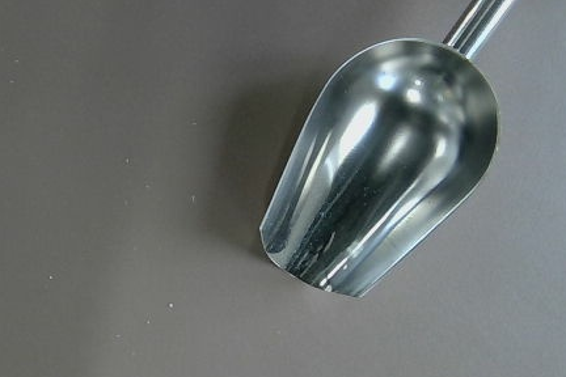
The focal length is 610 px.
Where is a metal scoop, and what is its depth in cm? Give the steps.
Position in the image: (395, 144)
Edge pixels: (363, 51), (497, 117)
Apparent size = sqrt((497 - 363)^2 + (117 - 51)^2) = 149 px
Physical size ≈ 7.7 cm
Distance from the camera = focal length * physical size / apparent size = 610 * 7.7 / 149 = 31.5 cm
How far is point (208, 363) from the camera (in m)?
0.351
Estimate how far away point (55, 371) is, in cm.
34.7
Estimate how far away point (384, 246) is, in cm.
33.2
